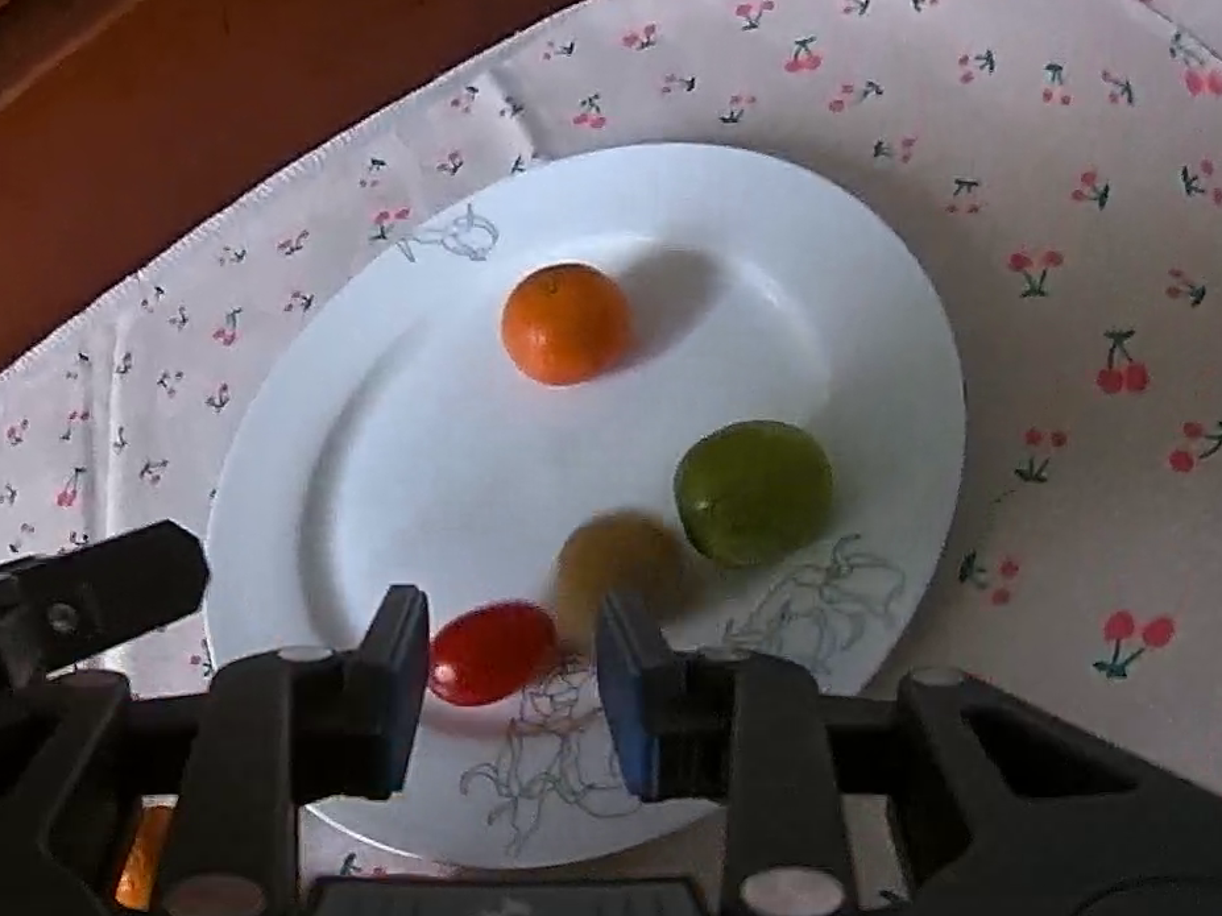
Moving the center of a region of interest from the red tomato at <483, 657> over to the green fruit at <753, 484>, is the horizontal move to the right or left?
Right.
Reading the objects left to right like words in a sentence, does the red tomato at <483, 657> come before or after the green fruit at <753, 484>?
Before.
To push the white plate at <394, 448> off the farther of the photo's left and right edges, which side of it do I poke, left or right?
Left.
